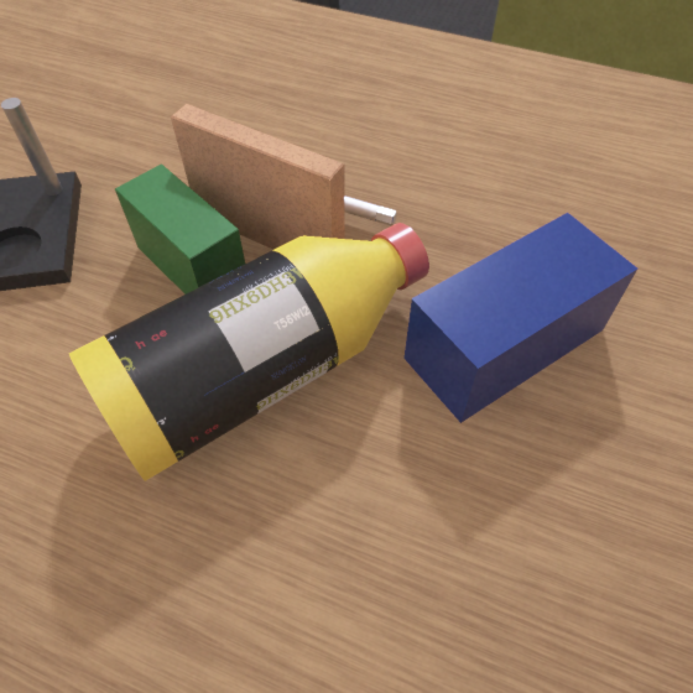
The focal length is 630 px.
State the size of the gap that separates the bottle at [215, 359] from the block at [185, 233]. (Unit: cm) 1.6
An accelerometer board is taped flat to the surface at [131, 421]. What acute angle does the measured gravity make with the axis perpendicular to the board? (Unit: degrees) 45
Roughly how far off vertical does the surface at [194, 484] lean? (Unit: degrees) 90
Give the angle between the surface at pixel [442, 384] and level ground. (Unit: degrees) 90
